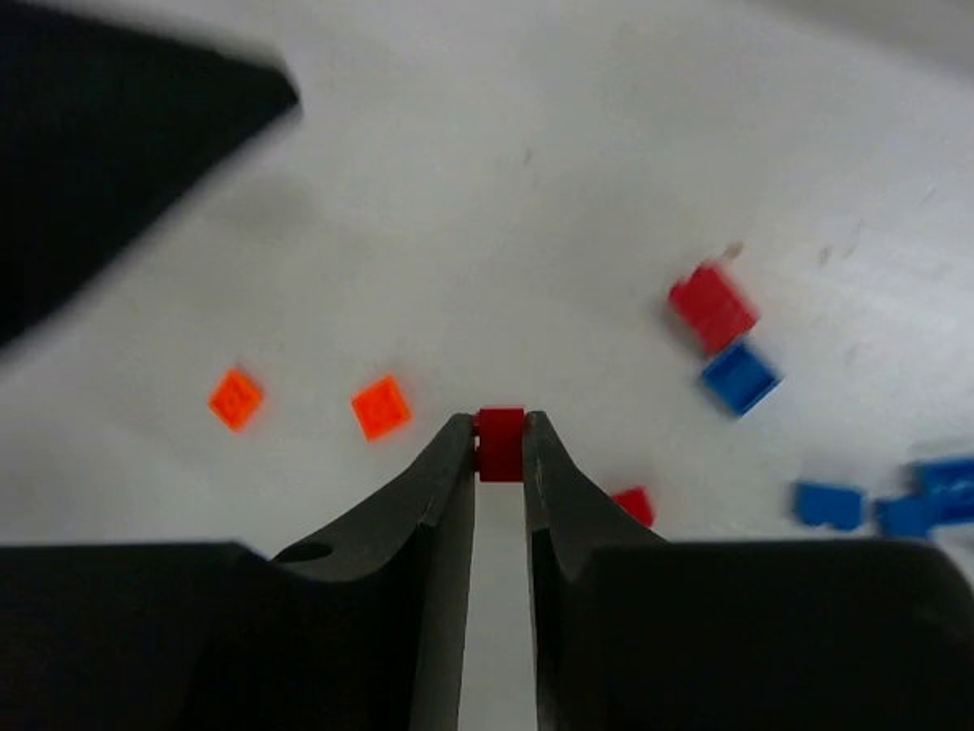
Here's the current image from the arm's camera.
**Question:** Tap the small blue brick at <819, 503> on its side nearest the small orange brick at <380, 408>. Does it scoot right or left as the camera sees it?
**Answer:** right

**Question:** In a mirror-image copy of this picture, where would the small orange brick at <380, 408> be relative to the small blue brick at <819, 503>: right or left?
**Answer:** right

